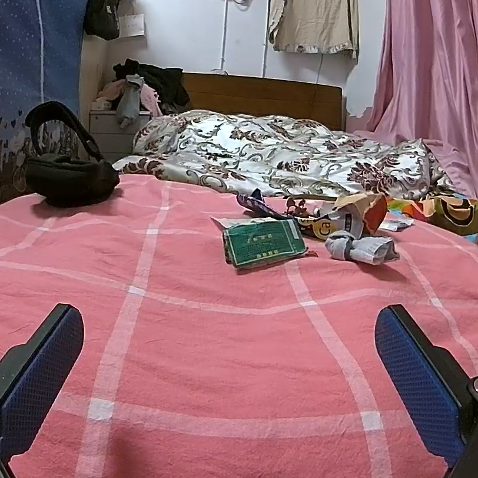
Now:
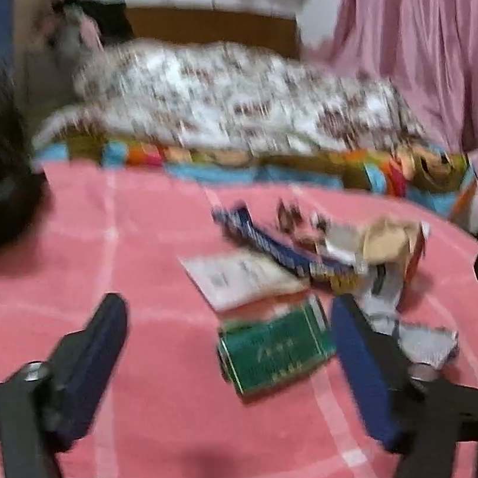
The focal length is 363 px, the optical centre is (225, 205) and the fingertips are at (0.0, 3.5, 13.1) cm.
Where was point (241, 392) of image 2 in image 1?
[235, 264]
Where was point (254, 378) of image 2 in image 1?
[245, 255]
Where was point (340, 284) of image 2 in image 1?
[320, 228]
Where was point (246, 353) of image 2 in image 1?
[241, 237]
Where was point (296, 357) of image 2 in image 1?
[274, 246]
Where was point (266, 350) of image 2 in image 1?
[253, 237]
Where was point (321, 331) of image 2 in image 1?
[295, 239]
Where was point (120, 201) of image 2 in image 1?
[173, 194]
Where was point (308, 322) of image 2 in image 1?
[285, 230]
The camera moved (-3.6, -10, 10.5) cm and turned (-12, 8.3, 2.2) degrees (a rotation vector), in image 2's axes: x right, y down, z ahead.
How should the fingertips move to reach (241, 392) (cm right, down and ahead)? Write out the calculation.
In image 1: (235, 264)
Lens distortion: too large to triangulate
Depth by eye ~ 15.3 cm
Right of the camera ~ 0.7 cm
Down from the camera ~ 8.7 cm
Offset = (right, down, depth) - fingertips = (0.7, 8.7, 15.3) - (0.0, 3.5, 13.1) = (0.7, 5.2, 2.2) cm
Between the fingers? no
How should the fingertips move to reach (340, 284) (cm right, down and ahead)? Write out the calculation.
In image 1: (320, 228)
Lens distortion: small
Without the rotation = (320, 228) rotated by (12, -8.3, -2.2) degrees = (265, 149)
Parallax in y = 149 - 284 = -135 px
Pixels from centre = 149 - 205 = -56 px
Depth = (focal length * move down - pixels from centre * move ahead) / parallax = (363 * (-10) - (-56) * 10.5) / (-135) = (-3630 - (-588)) / (-135) = -3042 / (-135) = 22.5 cm
Right of the camera ~ 7.5 cm
Down from the camera ~ 5.1 cm
Offset = (right, down, depth) - fingertips = (7.5, 5.1, 22.5) - (0.0, 3.5, 13.1) = (7.5, 1.6, 9.4) cm
Between the fingers? no
